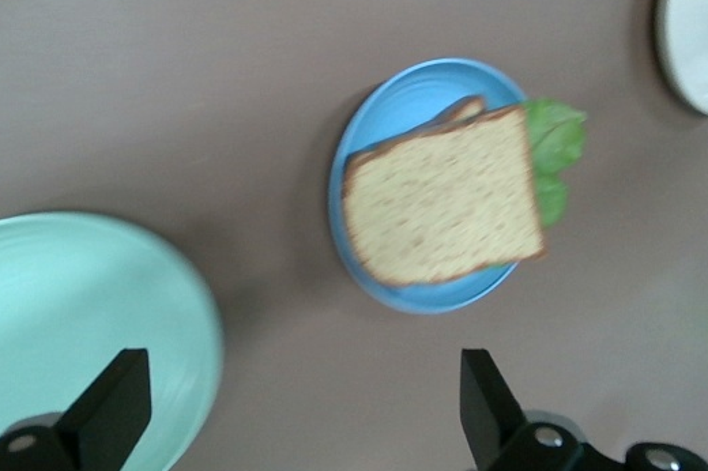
The approach depth from the fingertips to the plate seen at x=19, y=306 is about 5.6 inches.
To grasp the plate seen at x=19, y=306, the jaws have to slide left.
